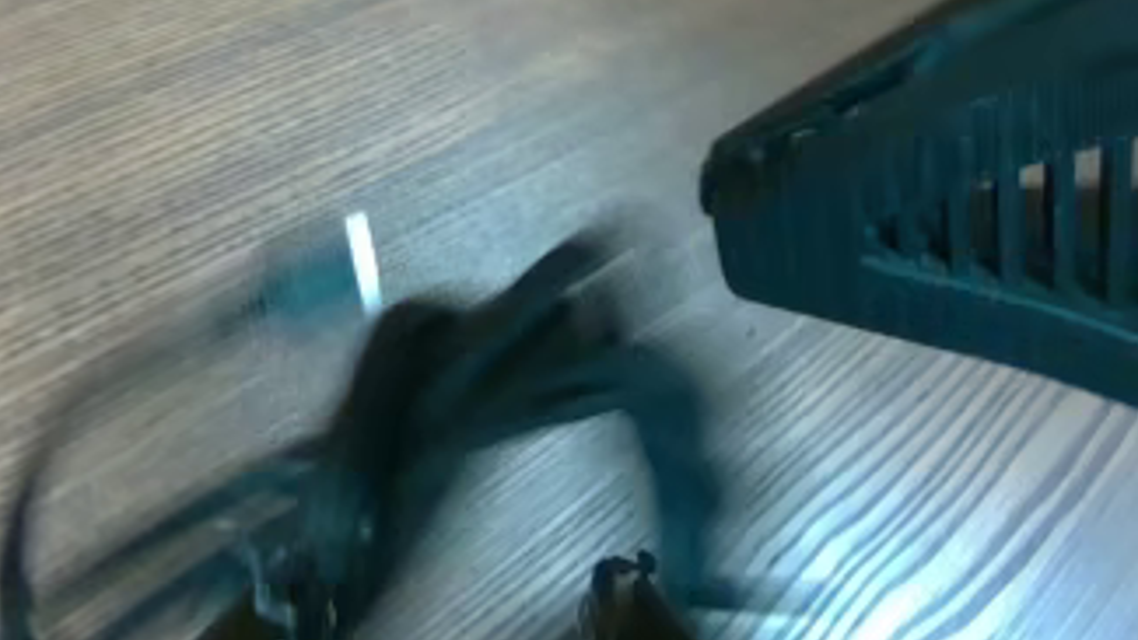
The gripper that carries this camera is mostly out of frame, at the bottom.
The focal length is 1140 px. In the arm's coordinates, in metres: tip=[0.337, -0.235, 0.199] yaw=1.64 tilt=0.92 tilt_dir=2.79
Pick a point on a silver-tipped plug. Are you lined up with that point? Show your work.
Silver-tipped plug: pixel (362, 253)
Going straight down, the gripper lands at: (35, 618)
Gap right in the image ≈ 0.081 m
Gap up in the image ≈ 0.106 m
Image right, in the arm's axes = (cos(yaw), sin(yaw)) = (cos(1.64), sin(1.64)) = (-0.069, 0.998)
Image up, in the arm's axes = (-sin(yaw), cos(yaw)) = (-0.998, -0.069)
Move = gap right * image right + gap up * image up = 0.081 * (-0.069, 0.998) + 0.106 * (-0.998, -0.069) = (-0.111, 0.074) m
New position = tip + move = (0.337, -0.235) + (-0.111, 0.074) = (0.226, -0.161) m
Distance to move = sqrt((-0.111)^2 + 0.074^2) = 0.133 m
Lined up (within 0.02 m)? 0.133 >= 0.02, so no
